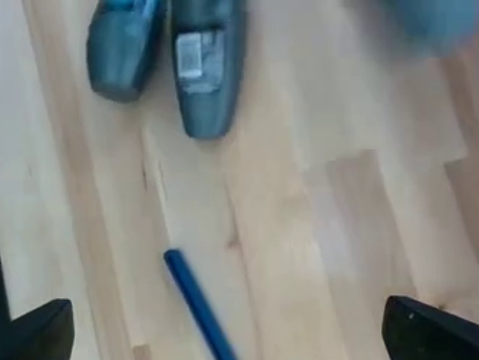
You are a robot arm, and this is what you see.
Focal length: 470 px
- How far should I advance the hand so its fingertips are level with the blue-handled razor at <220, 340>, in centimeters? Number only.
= 14.9
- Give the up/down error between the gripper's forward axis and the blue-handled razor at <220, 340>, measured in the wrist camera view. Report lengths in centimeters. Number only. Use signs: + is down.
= 9.8
